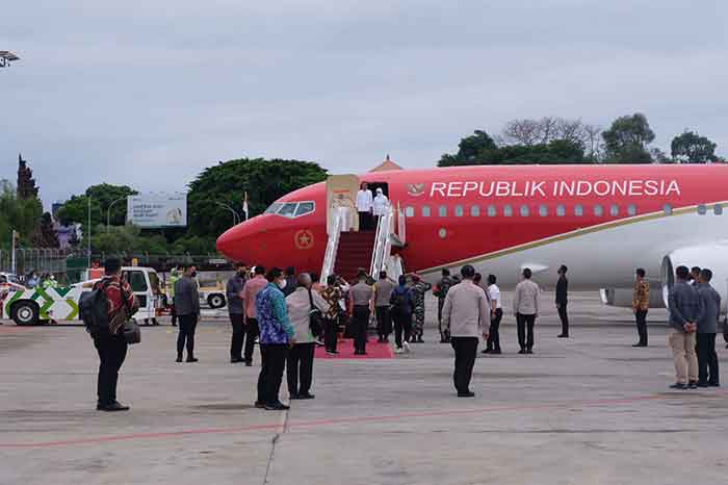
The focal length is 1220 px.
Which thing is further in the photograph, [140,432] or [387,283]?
[387,283]

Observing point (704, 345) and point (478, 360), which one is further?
point (478, 360)

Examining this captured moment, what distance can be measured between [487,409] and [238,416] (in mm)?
2966

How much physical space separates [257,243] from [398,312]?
9.60m

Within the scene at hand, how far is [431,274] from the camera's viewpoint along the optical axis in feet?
111

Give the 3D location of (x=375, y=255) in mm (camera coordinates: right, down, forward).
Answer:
(294, 320, 30031)

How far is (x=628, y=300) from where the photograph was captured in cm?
3631

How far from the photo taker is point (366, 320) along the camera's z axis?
23.8 m

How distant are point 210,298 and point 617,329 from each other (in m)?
18.5

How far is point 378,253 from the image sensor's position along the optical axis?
30.2 m

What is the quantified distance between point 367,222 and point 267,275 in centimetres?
1761

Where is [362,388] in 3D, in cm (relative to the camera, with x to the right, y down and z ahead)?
(-2, 203, 1698)

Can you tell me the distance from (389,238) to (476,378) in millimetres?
13212

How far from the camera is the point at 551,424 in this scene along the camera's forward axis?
13.1 meters

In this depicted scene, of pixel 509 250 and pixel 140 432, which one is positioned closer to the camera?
pixel 140 432

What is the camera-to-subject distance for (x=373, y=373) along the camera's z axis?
19.7 metres

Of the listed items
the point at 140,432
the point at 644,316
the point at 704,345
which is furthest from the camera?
the point at 644,316

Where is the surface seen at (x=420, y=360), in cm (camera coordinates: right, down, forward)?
(105, 218, 2253)

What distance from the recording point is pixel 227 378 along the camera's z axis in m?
18.7

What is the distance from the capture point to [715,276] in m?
29.1

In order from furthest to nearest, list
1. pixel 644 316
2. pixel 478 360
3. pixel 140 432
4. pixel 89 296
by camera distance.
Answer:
pixel 644 316 → pixel 478 360 → pixel 89 296 → pixel 140 432

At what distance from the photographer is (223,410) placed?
14352mm

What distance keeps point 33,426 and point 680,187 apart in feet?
82.5
